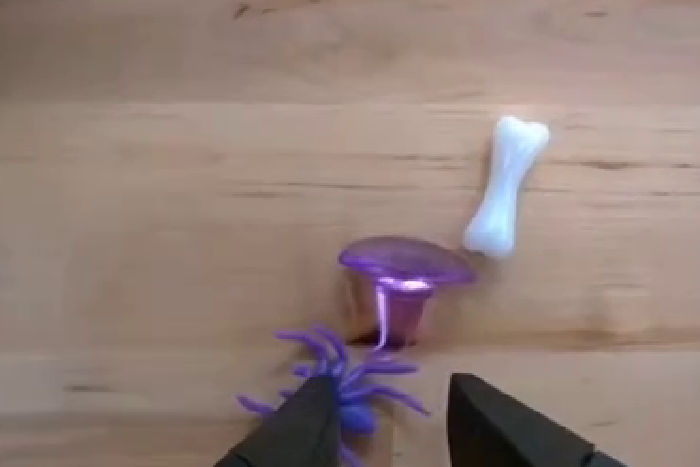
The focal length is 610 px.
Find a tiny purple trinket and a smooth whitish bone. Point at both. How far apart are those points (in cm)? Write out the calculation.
Tiny purple trinket: at (405, 266), depth ≈ 10.7 cm
Smooth whitish bone: at (524, 136), depth ≈ 10.6 cm
Difference in the image plane ≈ 3.1 cm
Depth difference = 10.7 − 10.6 = 0.1 cm
Distance = √(difference in the image plane² + depth difference²) = √(3.1² + 0.1²) = 3.1 cm
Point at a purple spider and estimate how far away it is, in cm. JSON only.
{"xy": [356, 415], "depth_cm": 11.6}
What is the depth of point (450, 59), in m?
0.11
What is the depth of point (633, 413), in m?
0.12
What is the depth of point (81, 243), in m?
0.11
